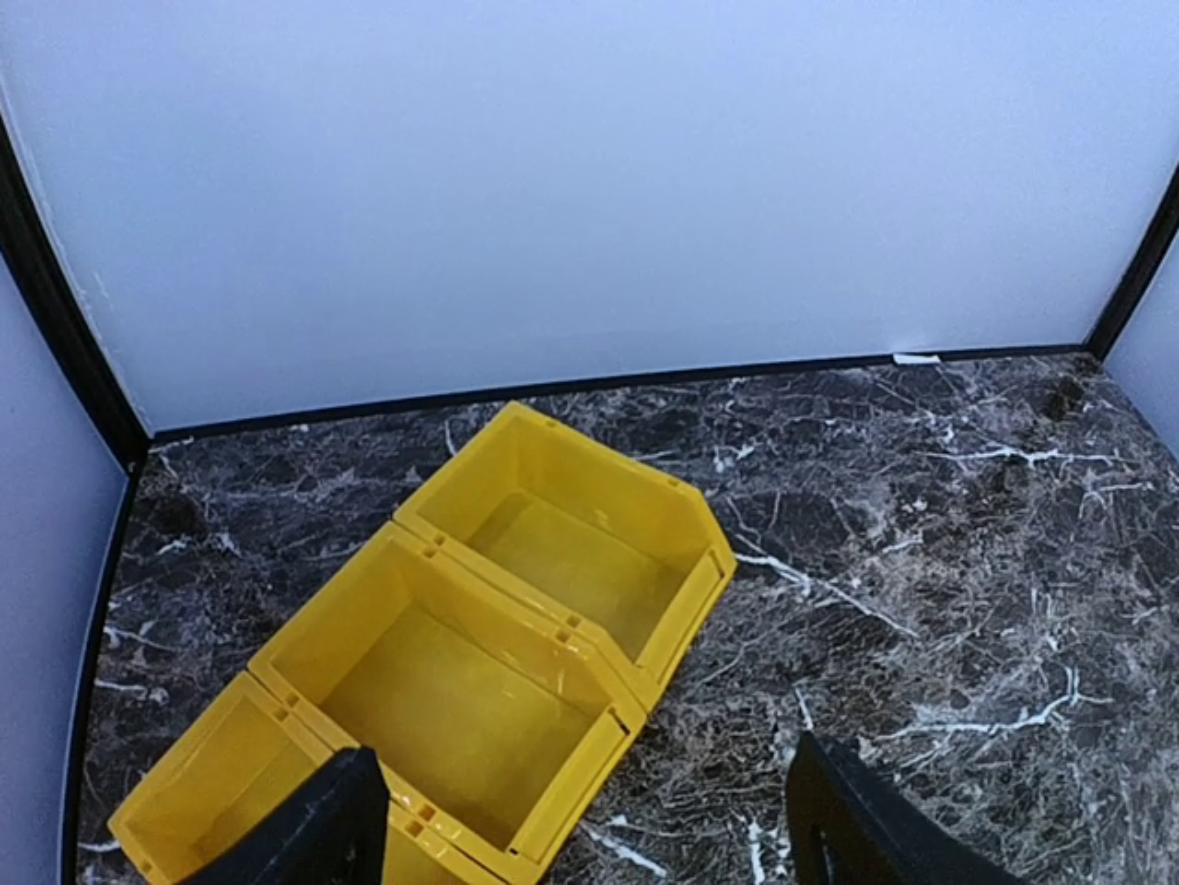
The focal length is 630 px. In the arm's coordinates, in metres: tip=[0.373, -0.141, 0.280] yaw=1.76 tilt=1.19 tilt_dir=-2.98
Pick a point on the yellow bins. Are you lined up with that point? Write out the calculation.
Yellow bins: pixel (518, 629)
Spot straight below the gripper: below the picture
Offset right in the picture ≈ -0.023 m
Offset up in the picture ≈ 0.130 m
Picture right, in the arm's axes = (cos(yaw), sin(yaw)) = (cos(1.76), sin(1.76)) = (-0.188, 0.982)
Picture up, in the arm's axes = (-sin(yaw), cos(yaw)) = (-0.982, -0.188)
Move = offset right × picture right + offset up × picture up = -0.023 × (-0.188, 0.982) + 0.130 × (-0.982, -0.188) = (-0.123, -0.047) m
New position = tip + move = (0.373, -0.141) + (-0.123, -0.047) = (0.250, -0.188) m
Distance to move = √((-0.123)² + (-0.047)²) = 0.132 m
Lined up (within 0.02 m)? 0.132 ≥ 0.02, so no
